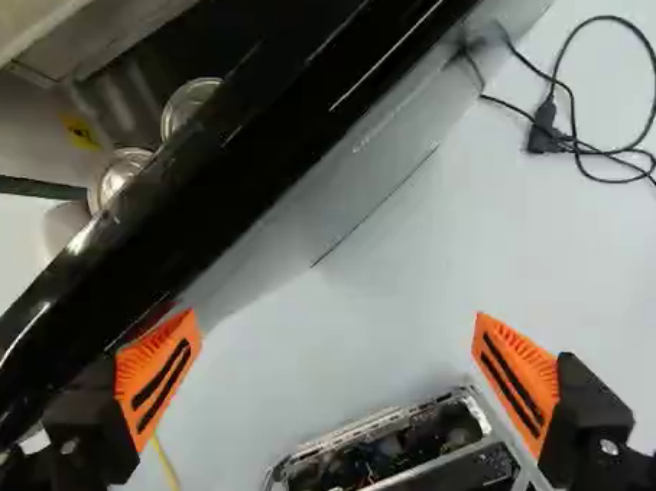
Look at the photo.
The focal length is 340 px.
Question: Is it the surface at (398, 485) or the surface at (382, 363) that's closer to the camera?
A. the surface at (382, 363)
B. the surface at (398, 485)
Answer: B.

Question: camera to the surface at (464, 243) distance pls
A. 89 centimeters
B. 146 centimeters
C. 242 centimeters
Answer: A.

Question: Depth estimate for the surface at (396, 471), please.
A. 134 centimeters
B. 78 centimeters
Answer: B.

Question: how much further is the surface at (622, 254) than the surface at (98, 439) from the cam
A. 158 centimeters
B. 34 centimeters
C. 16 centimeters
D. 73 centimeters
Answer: D.

